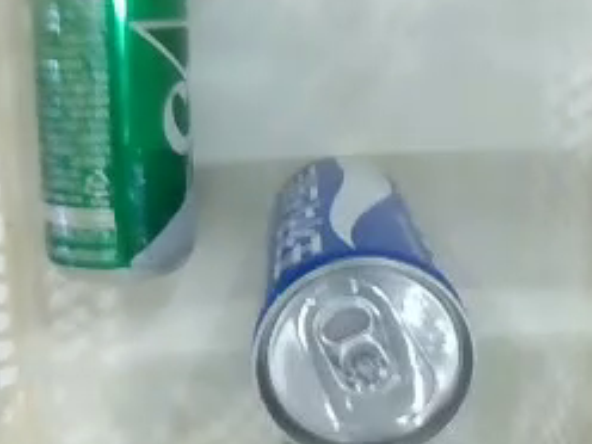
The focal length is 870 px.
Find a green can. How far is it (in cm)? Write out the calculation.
Pixel: (111, 72)
Edges: (37, 74), (188, 69)
Apparent span = √((188 - 37)² + (74 - 69)²) = 151 px
True span ≈ 4.8 cm
Depth = focal length · true span / apparent span = 870 · 4.8 / 151 = 27.7 cm
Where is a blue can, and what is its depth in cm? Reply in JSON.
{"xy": [361, 311], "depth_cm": 19.1}
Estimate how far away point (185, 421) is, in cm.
34.0
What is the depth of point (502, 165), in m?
0.315
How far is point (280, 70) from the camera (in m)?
0.304
